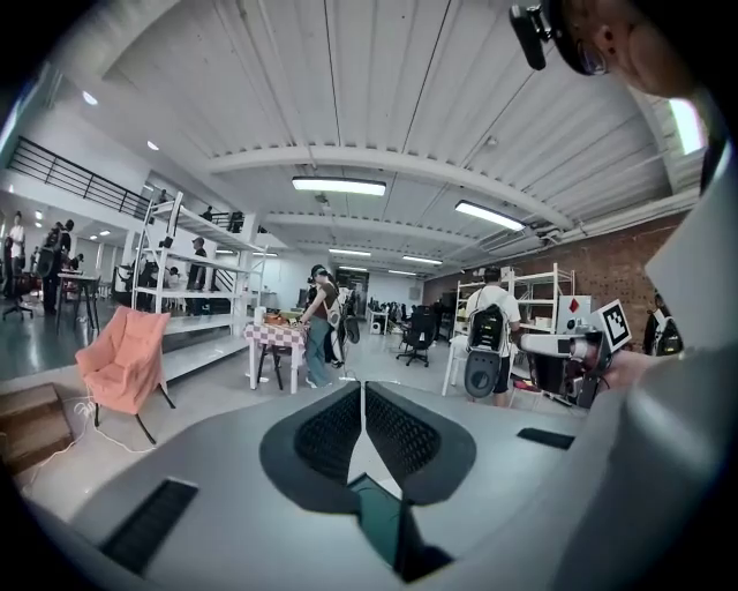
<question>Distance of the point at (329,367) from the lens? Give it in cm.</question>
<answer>About 262.7 cm.</answer>
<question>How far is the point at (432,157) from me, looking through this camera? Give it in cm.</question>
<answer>About 162.7 cm.</answer>
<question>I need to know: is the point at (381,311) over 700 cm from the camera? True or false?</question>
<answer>False.</answer>
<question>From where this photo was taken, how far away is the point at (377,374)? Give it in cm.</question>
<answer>About 256.2 cm.</answer>
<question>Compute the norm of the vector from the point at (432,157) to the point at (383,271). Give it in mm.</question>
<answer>About 3571 mm.</answer>
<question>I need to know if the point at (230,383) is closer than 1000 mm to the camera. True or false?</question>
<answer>False.</answer>
